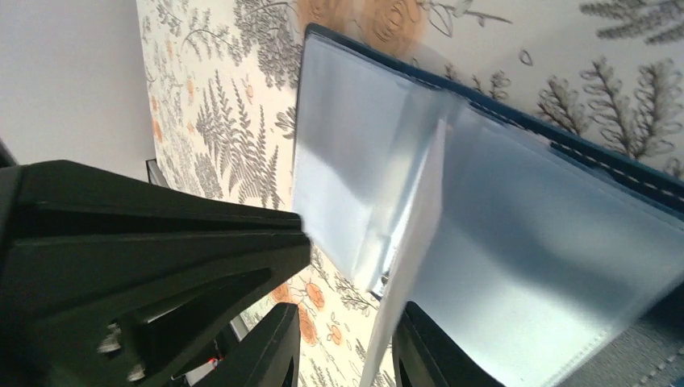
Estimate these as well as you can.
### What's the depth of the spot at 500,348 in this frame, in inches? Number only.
4.3

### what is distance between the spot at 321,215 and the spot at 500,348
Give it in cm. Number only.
9.4

